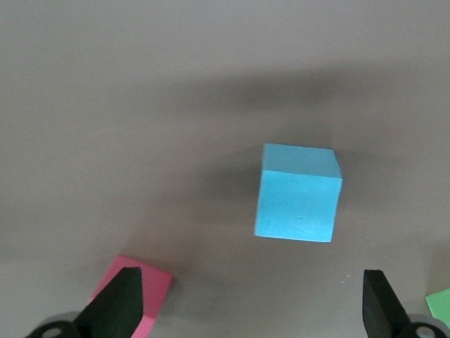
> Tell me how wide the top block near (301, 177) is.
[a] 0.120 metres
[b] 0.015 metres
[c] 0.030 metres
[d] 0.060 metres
d
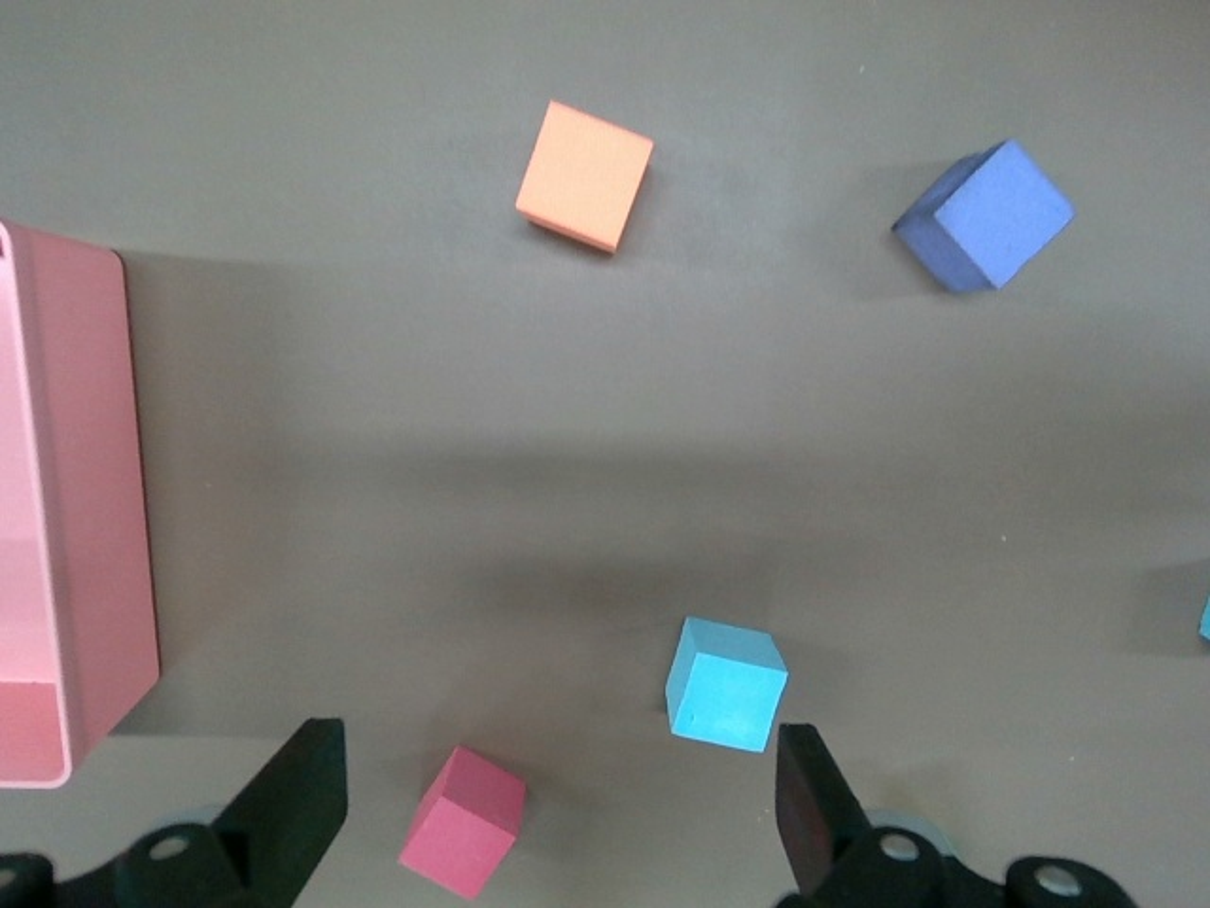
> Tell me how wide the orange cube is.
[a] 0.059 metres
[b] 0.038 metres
a
